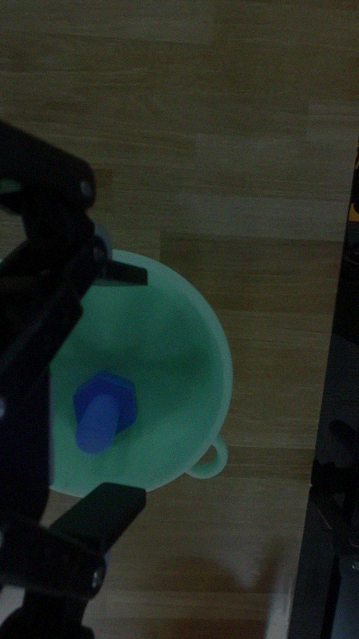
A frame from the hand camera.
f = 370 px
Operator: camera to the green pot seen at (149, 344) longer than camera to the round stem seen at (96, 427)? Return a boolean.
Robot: true
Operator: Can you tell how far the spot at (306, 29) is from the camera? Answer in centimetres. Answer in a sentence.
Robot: In camera coordinates, the spot at (306, 29) has a depth of 23.6 cm.
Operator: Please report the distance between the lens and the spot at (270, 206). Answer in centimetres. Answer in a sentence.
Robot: In camera coordinates, the spot at (270, 206) has a depth of 25.7 cm.
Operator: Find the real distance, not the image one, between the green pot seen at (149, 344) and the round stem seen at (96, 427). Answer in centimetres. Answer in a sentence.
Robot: A string stretched from the green pot seen at (149, 344) to the round stem seen at (96, 427) would measure 7.4 cm.
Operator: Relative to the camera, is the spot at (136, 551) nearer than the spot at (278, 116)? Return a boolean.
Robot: false
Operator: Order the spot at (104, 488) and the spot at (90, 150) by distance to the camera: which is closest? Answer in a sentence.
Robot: Comparing the spot at (104, 488) with the spot at (90, 150), the nearer to the camera is the spot at (104, 488).
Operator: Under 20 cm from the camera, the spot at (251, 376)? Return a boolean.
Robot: false
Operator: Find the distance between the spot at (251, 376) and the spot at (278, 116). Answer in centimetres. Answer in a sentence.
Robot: A straight line from the spot at (251, 376) to the spot at (278, 116) would be 18.3 cm long.
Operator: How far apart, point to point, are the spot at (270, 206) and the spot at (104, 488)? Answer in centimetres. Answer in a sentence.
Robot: The distance from the spot at (270, 206) to the spot at (104, 488) is 20.6 cm.
